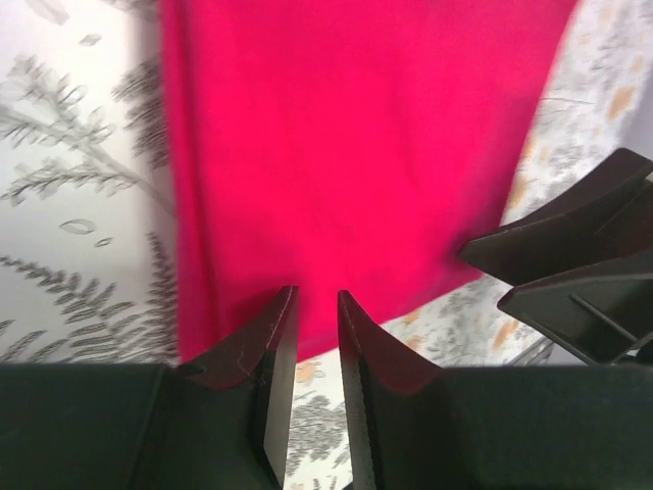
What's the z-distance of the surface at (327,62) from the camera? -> 14.2 cm
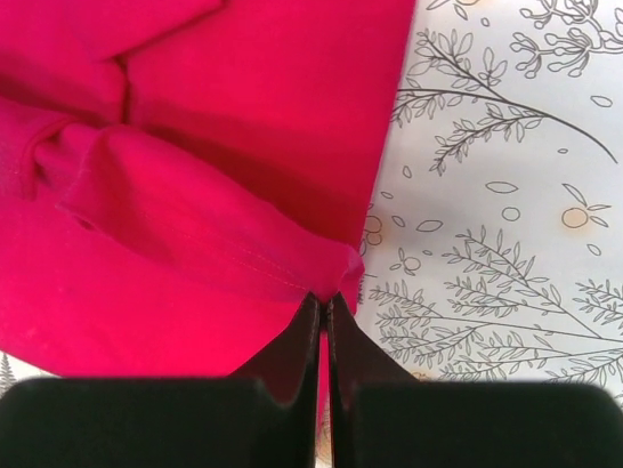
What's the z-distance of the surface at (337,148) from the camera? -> 18.2 cm
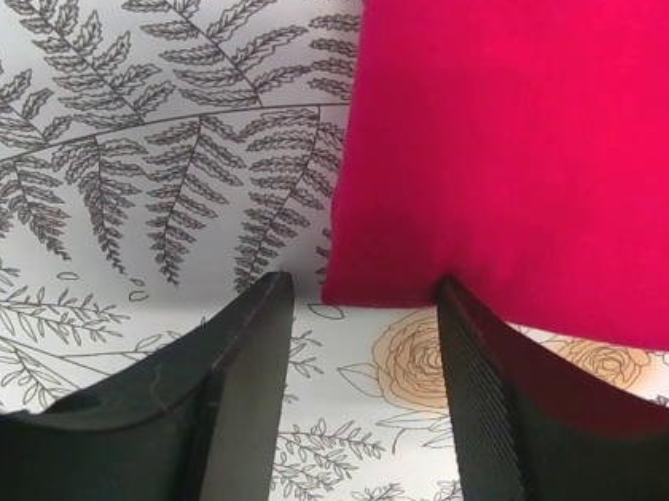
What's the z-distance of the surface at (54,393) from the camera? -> 17.8 cm
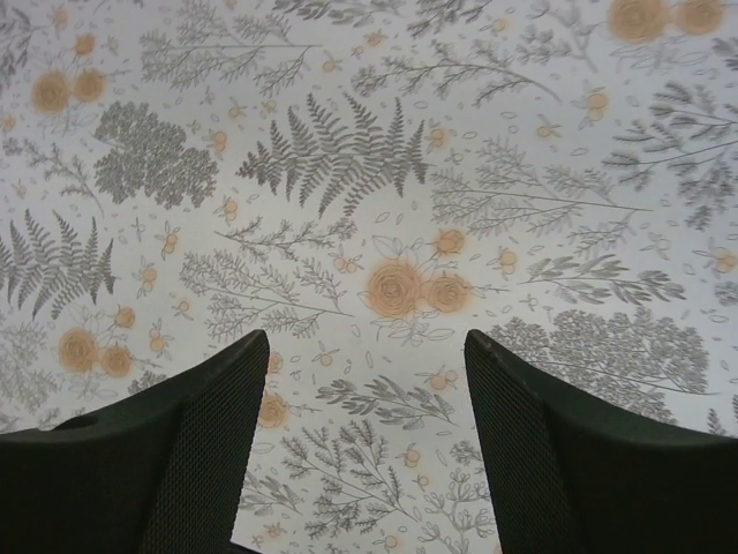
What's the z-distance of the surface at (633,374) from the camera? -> 31.8 cm
